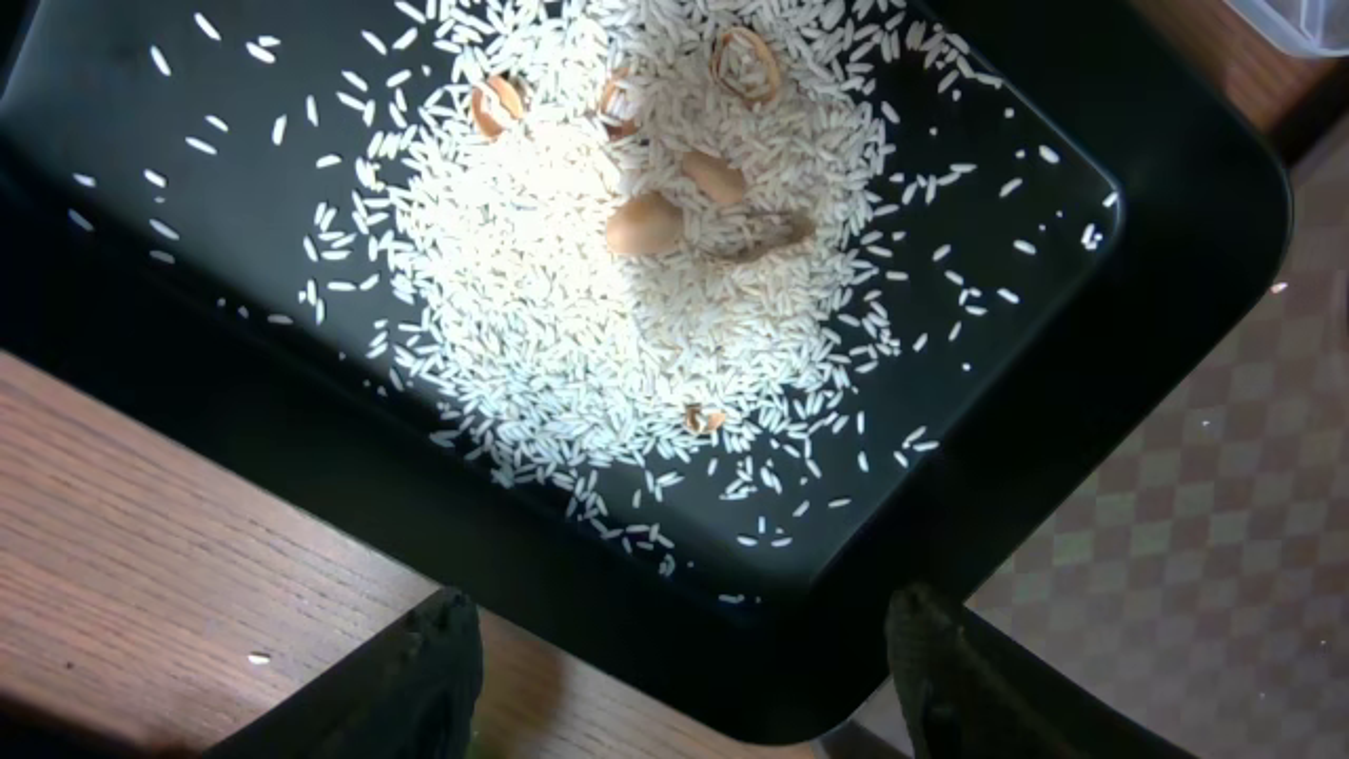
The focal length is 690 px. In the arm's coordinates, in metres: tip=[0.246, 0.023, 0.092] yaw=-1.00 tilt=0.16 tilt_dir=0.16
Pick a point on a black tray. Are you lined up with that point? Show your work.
Black tray: at (241, 386)
Spot straight below the gripper: (653, 393)
Error right in the image ≈ -0.103 m
Error up in the image ≈ 0.007 m
Image right, in the arm's axes = (cos(yaw), sin(yaw)) = (cos(-1.00), sin(-1.00)) = (0.540, -0.841)
Image up, in the arm's axes = (-sin(yaw), cos(yaw)) = (0.841, 0.540)
Move = error right · image right + error up · image up = -0.103 · (0.540, -0.841) + 0.007 · (0.841, 0.540) = (-0.050, 0.090) m
New position = tip + move = (0.246, 0.023) + (-0.050, 0.090) = (0.196, 0.113) m
Distance to move = √((-0.050)² + 0.090²) = 0.103 m
Lined up (within 0.02 m)? 0.103 ≥ 0.02, so no
